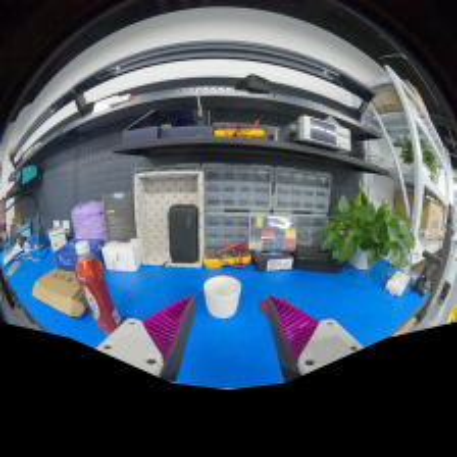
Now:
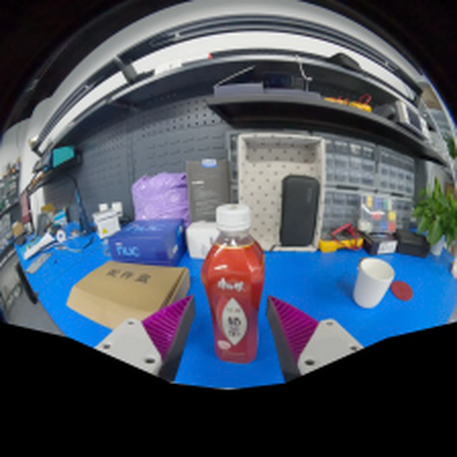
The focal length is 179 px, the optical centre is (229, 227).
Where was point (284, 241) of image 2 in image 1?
[173, 258]
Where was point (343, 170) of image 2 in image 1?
[233, 195]
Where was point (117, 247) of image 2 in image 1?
[59, 259]
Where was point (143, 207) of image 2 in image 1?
[78, 228]
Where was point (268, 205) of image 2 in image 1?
[163, 228]
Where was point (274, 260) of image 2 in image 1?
[165, 273]
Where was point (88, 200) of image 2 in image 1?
[45, 217]
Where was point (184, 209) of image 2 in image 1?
[104, 231]
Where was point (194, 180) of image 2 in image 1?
[108, 209]
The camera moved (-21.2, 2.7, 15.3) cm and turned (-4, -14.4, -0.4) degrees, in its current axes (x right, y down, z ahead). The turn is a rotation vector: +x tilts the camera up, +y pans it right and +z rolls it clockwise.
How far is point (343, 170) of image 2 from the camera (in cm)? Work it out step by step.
Same point in image 1: (233, 195)
Lens distortion: too large to triangulate
Depth ≈ 50.1 cm
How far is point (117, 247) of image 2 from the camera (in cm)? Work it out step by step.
Same point in image 1: (59, 259)
Lens distortion: too large to triangulate
Depth ≈ 42.5 cm
